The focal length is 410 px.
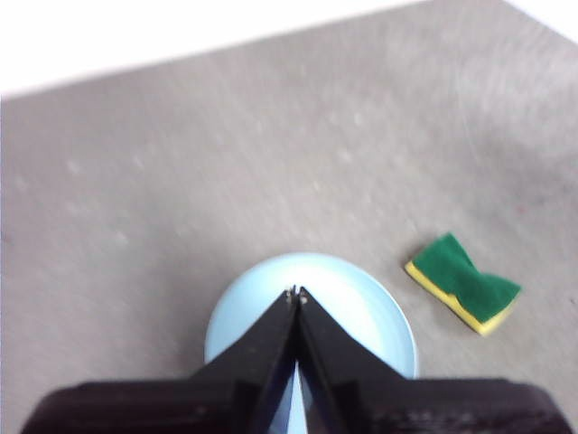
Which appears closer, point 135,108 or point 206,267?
point 206,267

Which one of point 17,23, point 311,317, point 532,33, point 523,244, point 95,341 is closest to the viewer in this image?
point 311,317

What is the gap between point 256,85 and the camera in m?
0.695

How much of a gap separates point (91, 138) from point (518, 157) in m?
0.632

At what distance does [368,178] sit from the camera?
57.9cm

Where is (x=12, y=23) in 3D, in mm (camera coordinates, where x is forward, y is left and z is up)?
(559, 389, 267)

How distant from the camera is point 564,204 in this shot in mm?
573

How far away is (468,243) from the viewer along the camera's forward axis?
0.520 metres

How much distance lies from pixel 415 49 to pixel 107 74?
565mm

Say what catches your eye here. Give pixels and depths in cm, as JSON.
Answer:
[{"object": "plate", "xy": [361, 298], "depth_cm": 44.9}]

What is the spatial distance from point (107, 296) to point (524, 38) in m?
0.920

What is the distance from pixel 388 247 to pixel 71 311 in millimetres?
361

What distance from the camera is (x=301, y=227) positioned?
0.517 m

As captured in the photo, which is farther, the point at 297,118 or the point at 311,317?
the point at 297,118

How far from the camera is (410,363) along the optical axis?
40.0 cm

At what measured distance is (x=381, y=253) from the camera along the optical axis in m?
0.501

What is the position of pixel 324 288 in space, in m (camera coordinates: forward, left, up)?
(0.459, -0.032, -0.080)

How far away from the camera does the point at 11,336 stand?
407 mm
